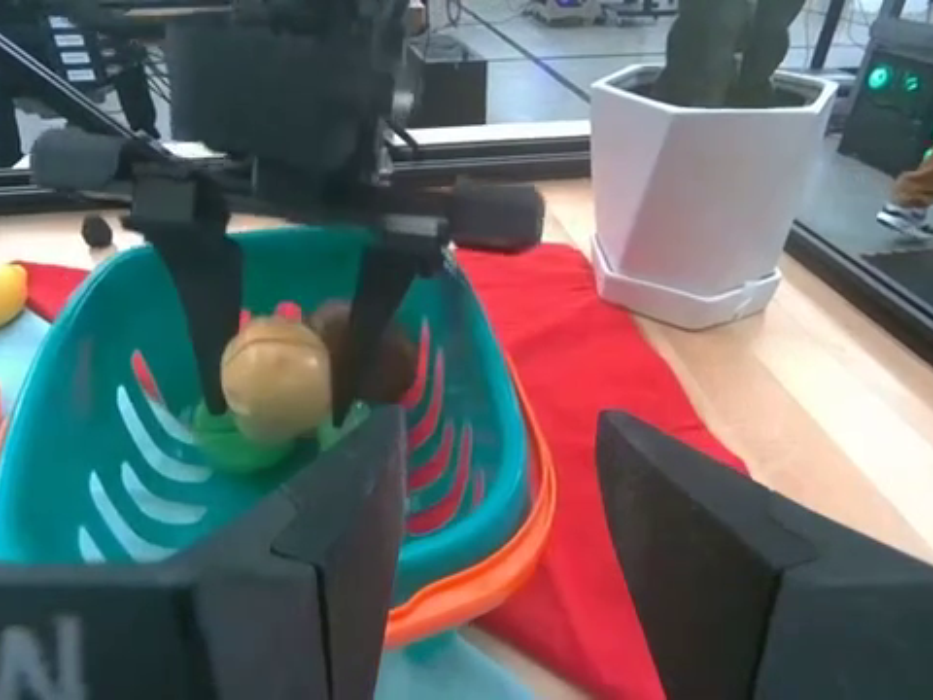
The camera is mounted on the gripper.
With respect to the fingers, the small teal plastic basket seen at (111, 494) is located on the left.
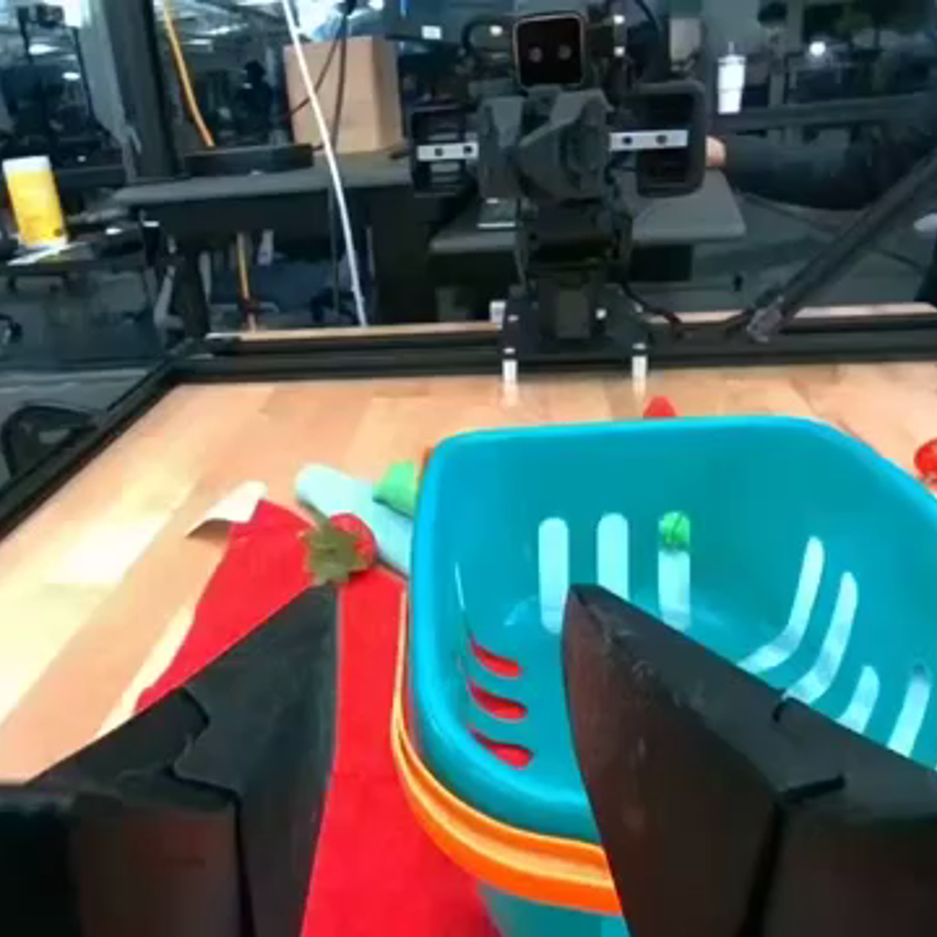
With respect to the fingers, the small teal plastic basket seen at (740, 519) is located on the right.
